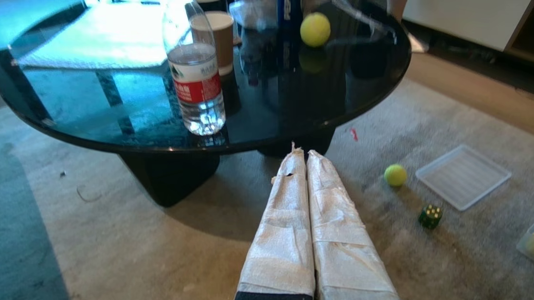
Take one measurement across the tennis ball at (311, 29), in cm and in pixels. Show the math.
Real size ≈ 6.4 cm
Edge pixels: (300, 29), (330, 29)
Size in the image = 330 - 300 = 30 px
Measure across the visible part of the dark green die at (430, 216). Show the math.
Real size ≈ 6.7 cm
Edge pixels: (425, 227), (435, 206)
Size in the image = √((435 - 425)² + (227 - 206)²) = 23 px
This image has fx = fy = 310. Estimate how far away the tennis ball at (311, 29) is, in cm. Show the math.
Distance = focal length × real size / size in the image = 310 × 6.4 / 30 = 66.1 cm
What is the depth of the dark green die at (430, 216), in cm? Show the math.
Distance = focal length × real size / size in the image = 310 × 6.7 / 23 = 90.3 cm
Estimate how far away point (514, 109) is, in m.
1.318
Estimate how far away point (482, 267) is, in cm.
81.1
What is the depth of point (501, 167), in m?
1.058
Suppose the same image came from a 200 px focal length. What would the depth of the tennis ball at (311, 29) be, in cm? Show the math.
Distance = focal length × real size / size in the image = 200 × 6.4 / 30 = 42.7 cm
